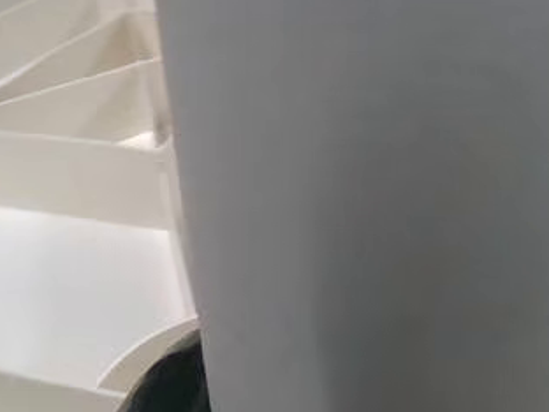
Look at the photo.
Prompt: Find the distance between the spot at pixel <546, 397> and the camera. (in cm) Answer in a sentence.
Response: The camera is 5 centimetres from the spot at pixel <546, 397>.

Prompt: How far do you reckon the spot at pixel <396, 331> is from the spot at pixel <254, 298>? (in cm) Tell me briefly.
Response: Roughly 1 centimetre in a straight line.

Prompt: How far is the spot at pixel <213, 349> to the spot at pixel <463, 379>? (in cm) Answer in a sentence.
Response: That's roughly 2 centimetres.

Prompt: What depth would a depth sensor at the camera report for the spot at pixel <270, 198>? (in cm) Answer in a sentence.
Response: It's about 5 centimetres away.

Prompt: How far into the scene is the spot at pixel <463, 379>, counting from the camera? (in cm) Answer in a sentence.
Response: It's roughly 5 centimetres from the lens.

